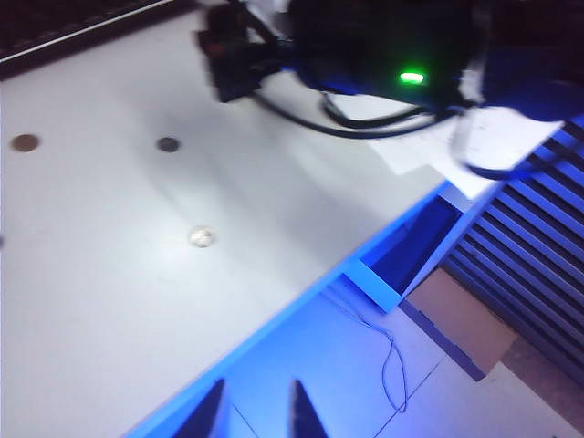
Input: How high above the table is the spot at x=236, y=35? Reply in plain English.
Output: It's 4.7 inches up.
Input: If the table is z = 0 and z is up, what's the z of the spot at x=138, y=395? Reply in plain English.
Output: Its height is 0.0 inches.
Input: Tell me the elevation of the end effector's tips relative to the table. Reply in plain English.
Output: The tips are 6.4 inches up.
